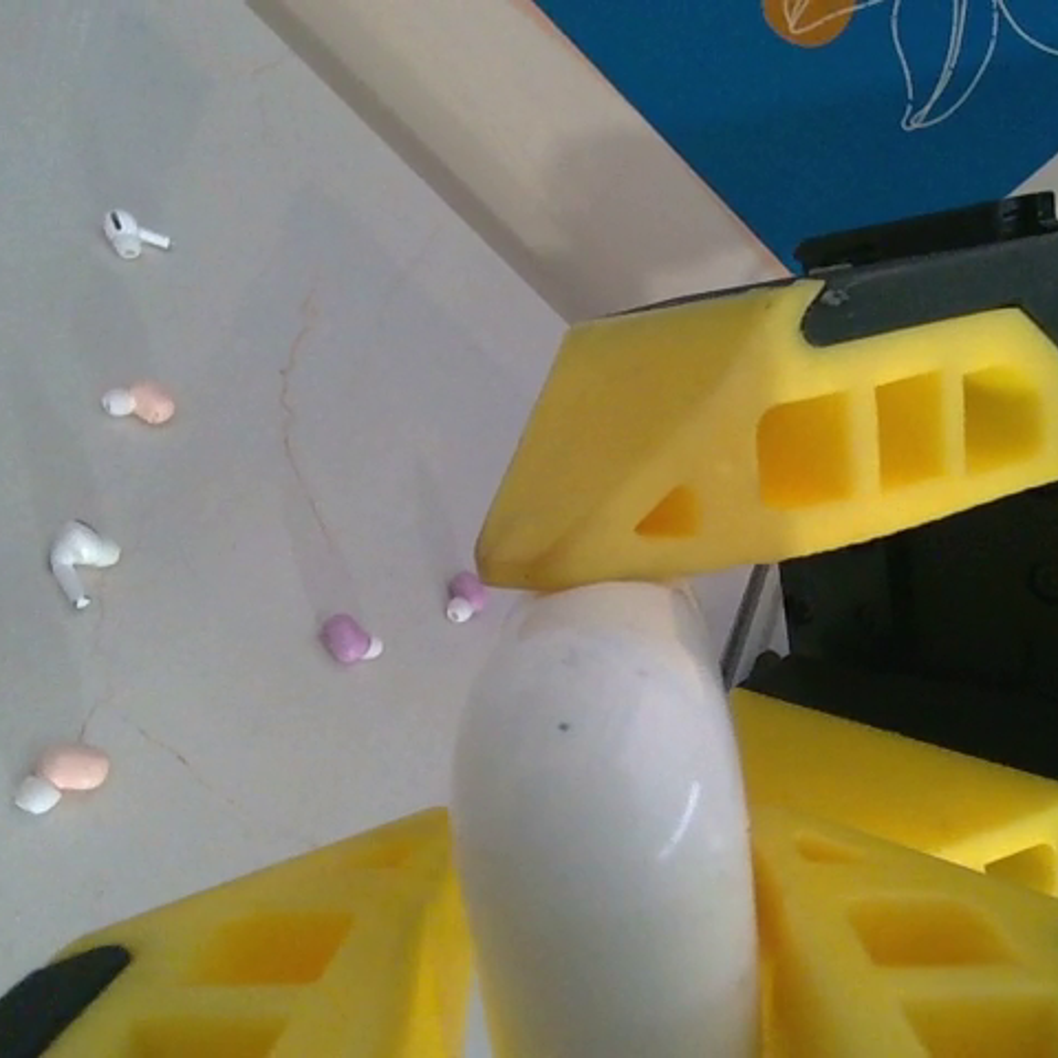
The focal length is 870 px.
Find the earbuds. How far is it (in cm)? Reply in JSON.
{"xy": [347, 642], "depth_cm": 37.5}
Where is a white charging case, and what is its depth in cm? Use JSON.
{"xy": [591, 838], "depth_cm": 6.2}
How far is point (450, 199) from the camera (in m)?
0.705
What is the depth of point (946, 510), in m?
0.089
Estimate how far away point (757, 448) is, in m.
0.086
